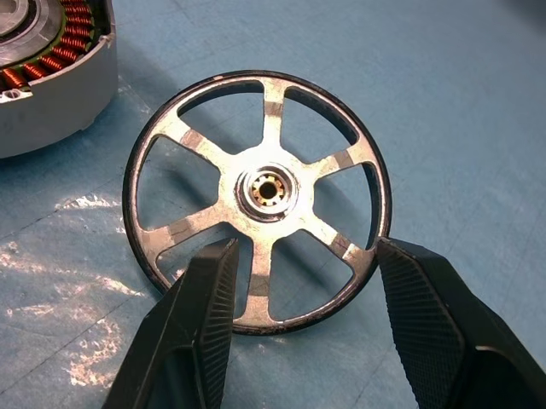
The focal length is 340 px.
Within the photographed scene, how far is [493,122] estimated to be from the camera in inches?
9.38

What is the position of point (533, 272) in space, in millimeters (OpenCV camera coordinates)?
(143, 35, 179)

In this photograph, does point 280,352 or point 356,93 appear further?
point 356,93

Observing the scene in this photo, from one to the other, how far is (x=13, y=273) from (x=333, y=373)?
0.356 ft

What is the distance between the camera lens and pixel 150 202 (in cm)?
12.3

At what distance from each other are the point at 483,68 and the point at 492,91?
27mm

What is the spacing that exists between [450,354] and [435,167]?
150mm

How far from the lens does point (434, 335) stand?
69 mm

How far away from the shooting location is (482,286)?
0.530ft

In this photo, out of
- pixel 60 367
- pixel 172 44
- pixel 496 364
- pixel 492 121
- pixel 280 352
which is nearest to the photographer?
pixel 496 364

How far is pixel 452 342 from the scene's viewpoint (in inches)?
2.49

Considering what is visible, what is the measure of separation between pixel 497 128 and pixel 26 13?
0.899ft

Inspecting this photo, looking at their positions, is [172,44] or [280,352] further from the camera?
[172,44]

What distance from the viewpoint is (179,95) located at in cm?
11.1

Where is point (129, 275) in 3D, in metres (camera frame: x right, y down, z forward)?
(-0.045, 0.023, 0.110)

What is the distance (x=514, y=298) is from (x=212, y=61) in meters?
0.192

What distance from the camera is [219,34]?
180mm

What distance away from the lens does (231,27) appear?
0.612 ft

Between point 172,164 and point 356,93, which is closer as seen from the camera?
point 172,164

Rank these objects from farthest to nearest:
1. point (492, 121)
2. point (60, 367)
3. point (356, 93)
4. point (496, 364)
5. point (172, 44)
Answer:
1. point (492, 121)
2. point (356, 93)
3. point (172, 44)
4. point (60, 367)
5. point (496, 364)

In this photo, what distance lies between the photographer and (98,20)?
0.116 metres

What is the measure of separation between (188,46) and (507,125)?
0.752 ft

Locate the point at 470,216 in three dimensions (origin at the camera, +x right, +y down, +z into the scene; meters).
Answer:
(0.111, 0.006, 0.182)
